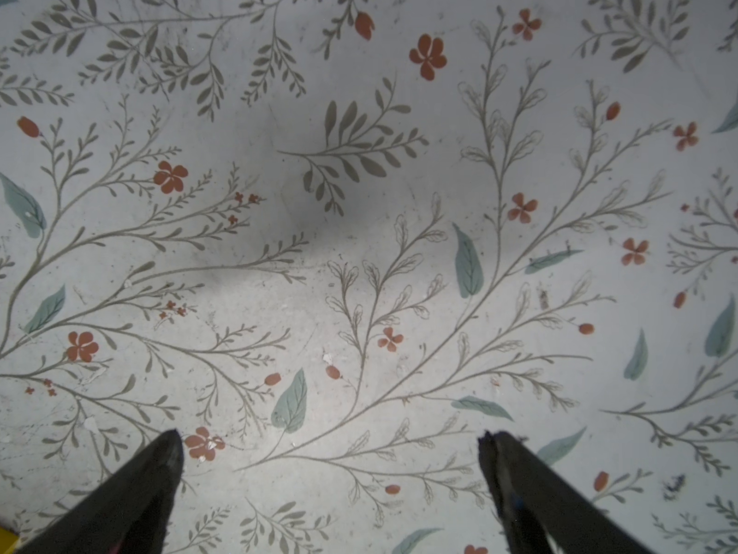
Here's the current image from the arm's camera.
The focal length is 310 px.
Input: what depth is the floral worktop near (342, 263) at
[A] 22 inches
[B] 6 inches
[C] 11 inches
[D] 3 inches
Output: [B] 6 inches
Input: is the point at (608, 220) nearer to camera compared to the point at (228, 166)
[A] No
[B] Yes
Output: [A] No
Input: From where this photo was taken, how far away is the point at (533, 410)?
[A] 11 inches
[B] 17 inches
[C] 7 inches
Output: [C] 7 inches
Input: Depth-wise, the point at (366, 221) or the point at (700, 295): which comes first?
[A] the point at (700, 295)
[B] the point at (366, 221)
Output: [B] the point at (366, 221)
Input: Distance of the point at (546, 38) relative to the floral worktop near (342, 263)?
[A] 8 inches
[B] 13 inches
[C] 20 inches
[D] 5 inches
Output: [D] 5 inches
